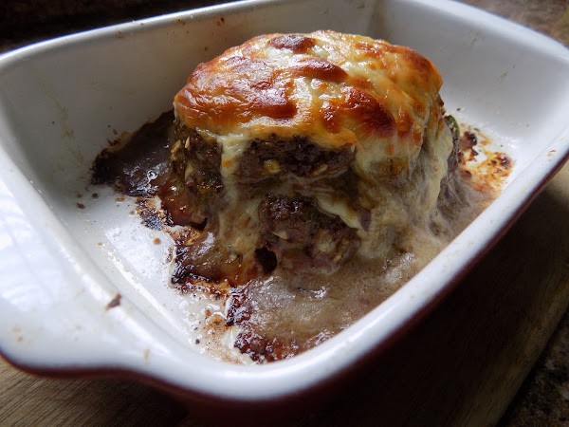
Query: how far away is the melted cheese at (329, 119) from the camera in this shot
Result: about 20.3 cm
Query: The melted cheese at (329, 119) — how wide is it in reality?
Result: about 9.5 cm
